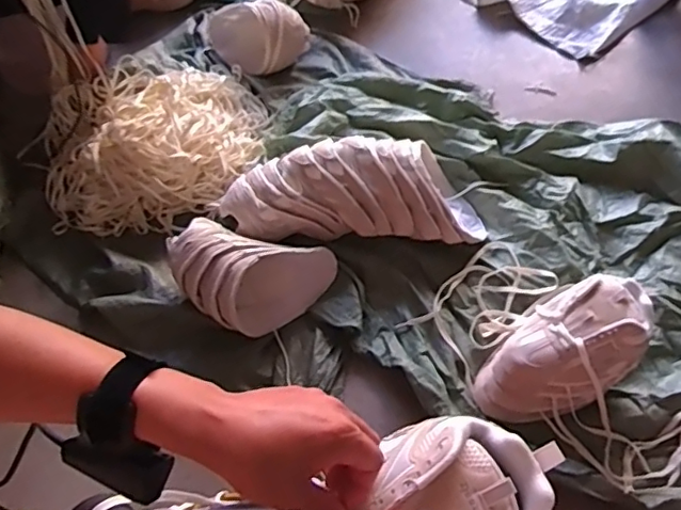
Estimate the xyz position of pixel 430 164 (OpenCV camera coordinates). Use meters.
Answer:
(0.171, -0.171, 1.134)

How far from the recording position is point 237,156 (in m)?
1.222

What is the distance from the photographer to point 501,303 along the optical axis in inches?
41.19

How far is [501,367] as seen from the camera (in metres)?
0.922

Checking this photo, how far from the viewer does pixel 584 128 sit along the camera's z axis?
3.970ft

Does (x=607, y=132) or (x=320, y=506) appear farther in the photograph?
(x=607, y=132)

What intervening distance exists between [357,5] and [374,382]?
95.5cm

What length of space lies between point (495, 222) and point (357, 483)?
0.772 m

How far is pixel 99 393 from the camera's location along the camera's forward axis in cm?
37.5

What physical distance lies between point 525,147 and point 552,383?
49.3cm

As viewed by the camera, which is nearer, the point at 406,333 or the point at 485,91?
the point at 406,333

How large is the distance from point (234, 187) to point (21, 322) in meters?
0.733

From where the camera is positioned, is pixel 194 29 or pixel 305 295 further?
pixel 194 29

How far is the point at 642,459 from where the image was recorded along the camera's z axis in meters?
0.910

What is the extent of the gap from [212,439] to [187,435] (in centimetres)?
1.6

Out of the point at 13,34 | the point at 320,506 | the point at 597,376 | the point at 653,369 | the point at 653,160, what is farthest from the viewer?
the point at 13,34

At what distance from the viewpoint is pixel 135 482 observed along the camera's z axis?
1.327 ft

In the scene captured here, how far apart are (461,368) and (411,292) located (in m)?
0.155

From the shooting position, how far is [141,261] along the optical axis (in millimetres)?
1120

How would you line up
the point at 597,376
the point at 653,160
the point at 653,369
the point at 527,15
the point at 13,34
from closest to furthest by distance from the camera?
the point at 597,376
the point at 653,369
the point at 653,160
the point at 13,34
the point at 527,15

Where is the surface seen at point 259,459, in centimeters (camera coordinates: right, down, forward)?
(-5.2, 13.1, 38.3)

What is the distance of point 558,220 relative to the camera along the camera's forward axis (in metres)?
1.099

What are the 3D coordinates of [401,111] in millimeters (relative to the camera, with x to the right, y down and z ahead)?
(123, -287, 1195)
